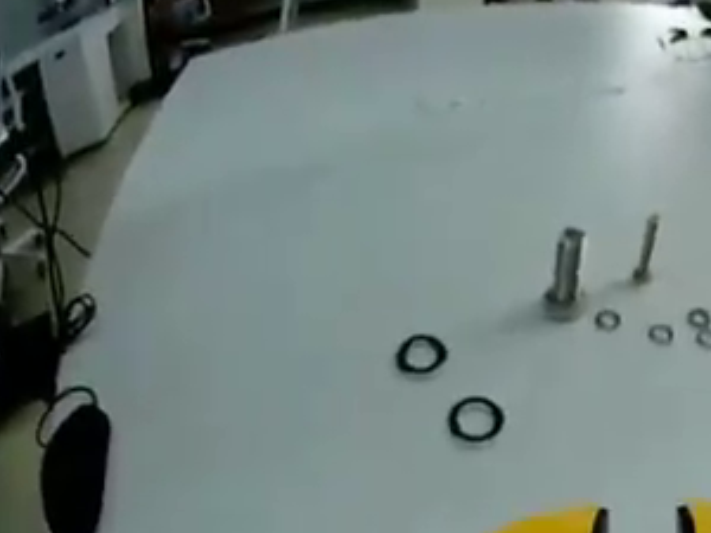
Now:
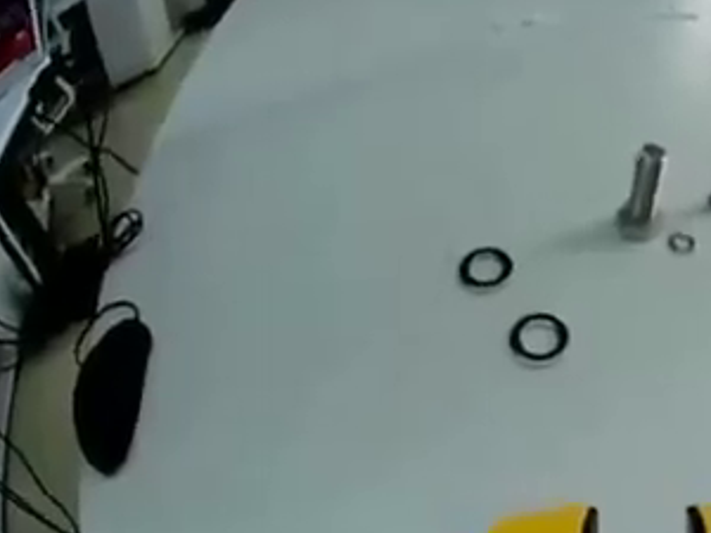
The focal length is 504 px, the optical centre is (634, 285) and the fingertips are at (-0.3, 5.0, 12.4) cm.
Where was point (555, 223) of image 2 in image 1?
[485, 308]
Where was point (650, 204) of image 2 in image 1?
[574, 286]
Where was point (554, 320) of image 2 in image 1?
[489, 402]
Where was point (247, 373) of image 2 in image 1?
[202, 459]
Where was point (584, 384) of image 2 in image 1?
[521, 461]
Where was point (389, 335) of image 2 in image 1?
[333, 422]
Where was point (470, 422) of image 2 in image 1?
[415, 504]
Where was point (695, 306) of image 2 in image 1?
[624, 379]
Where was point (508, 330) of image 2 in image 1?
[445, 414]
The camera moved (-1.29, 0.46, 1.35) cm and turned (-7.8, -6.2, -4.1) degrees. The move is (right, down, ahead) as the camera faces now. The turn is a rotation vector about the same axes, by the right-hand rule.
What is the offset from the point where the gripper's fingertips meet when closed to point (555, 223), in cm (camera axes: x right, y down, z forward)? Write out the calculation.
Match in image 1: (485, 308)
Lens distortion: too large to triangulate
Depth by eye ≈ 35.2 cm
Right of the camera = (x − centre x) × depth ÷ focal length = (555 − 634) × 35.2 ÷ 504 = -5.5 cm
Down from the camera = (y − centre y) × depth ÷ focal length = (223 − 285) × 35.2 ÷ 504 = -4.3 cm
From the fingertips = (right, down, depth) − fingertips = (-5.5, -4.3, 35.2) − (-0.3, 5.0, 12.4) = (-5.2, -9.3, 22.8) cm
If I closed now, would that point be between the fingertips? no
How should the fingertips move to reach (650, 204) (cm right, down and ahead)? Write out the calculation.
Match in image 1: (574, 286)
Lens distortion: small
With the camera's turn undone = (574, 286) rotated by (7.8, 6.2, 4.1) degrees = (631, 215)
Disparity in x = 631 − 650 = -19 px
Pixels from centre = 631 − 634 = -3 px
Depth = (focal length × move right − pixels from centre × move ahead) ÷ disparity = (504 × (-1.29) − (-3) × 1.35) ÷ (-19) = (-650.16 − (-4.05)) ÷ (-19) = -646.11 ÷ (-19) = 34.0 cm
Right of the camera = (x − centre x) × depth ÷ focal length = (650 − 634) × 34.0 ÷ 504 = 1.1 cm
Down from the camera = (y − centre y) × depth ÷ focal length = (204 − 285) × 34.0 ÷ 504 = -5.5 cm
From the fingertips = (right, down, depth) − fingertips = (1.1, -5.5, 34.0) − (-0.3, 5.0, 12.4) = (1.4, -10.5, 21.6) cm
If I closed now, would that point be between the fingertips? no
